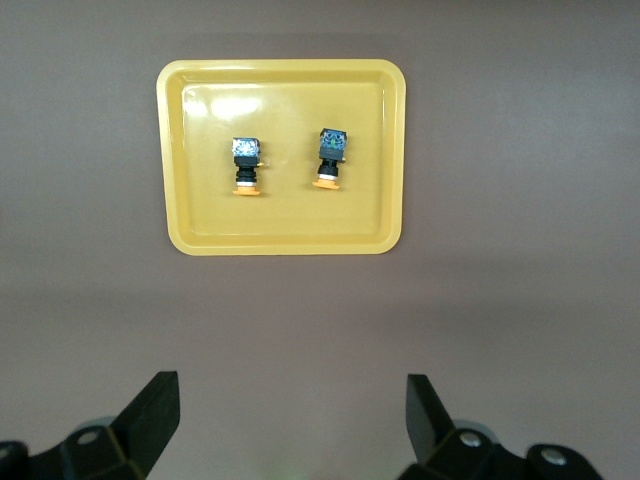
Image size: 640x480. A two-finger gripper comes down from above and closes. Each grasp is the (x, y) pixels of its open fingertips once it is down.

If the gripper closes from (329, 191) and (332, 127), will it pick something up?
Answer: Yes

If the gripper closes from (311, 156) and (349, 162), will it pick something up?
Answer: Yes

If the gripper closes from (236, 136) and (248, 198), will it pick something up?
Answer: Yes

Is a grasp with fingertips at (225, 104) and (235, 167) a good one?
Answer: No

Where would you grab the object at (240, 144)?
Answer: [[230, 166], [267, 167]]

